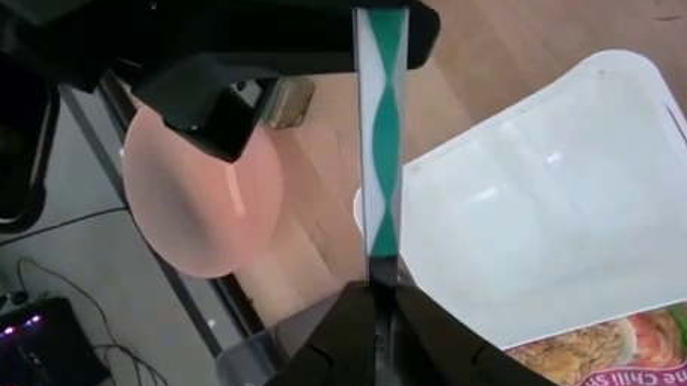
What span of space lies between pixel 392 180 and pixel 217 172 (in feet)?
1.39

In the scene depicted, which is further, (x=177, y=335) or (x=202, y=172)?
(x=177, y=335)

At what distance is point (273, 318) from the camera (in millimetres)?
508

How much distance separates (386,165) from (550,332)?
27.5 cm

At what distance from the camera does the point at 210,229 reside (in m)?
0.49

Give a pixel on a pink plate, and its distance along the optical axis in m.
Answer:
(205, 184), 0.505 m

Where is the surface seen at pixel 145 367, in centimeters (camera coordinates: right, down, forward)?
(-91.1, 79.9, 217.2)

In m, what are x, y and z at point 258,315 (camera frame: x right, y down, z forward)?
(-0.092, 0.132, 0.517)

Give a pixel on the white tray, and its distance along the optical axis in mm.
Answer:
(567,208), 352 mm

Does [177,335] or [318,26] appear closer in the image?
[318,26]

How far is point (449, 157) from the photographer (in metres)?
0.38

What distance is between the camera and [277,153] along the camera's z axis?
45.7 centimetres

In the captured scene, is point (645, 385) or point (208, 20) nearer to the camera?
point (208, 20)

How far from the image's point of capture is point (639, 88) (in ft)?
1.04

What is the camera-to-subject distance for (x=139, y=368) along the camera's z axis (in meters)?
2.20

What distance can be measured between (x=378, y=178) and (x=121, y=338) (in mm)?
2453

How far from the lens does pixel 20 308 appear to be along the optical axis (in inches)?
92.58

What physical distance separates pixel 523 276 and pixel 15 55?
34.9 cm

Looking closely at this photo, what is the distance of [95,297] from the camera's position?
2.23 metres
